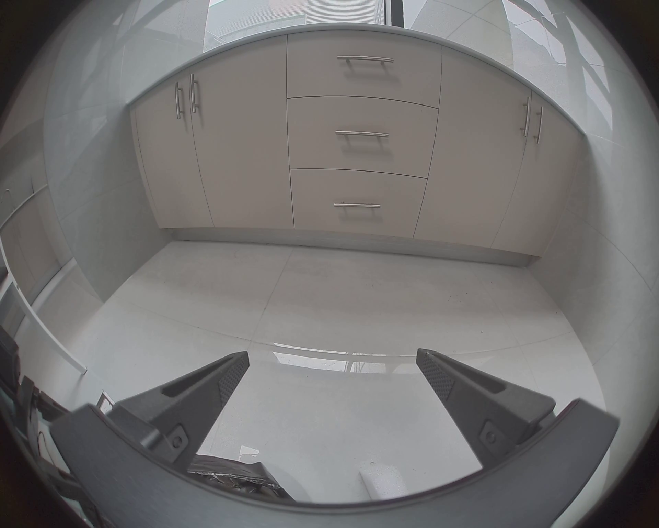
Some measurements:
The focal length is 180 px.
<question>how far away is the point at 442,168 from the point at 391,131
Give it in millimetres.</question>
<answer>Just about 199 millimetres.</answer>
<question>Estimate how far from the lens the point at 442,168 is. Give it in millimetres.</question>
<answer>467 millimetres.</answer>
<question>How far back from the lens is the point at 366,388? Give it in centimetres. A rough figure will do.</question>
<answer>Roughly 33 centimetres from the viewpoint.</answer>
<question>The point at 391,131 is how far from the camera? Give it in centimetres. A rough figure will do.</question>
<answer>43 centimetres from the camera.</answer>
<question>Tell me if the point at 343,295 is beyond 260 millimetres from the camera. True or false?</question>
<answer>True</answer>
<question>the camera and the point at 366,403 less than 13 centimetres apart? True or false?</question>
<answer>False</answer>
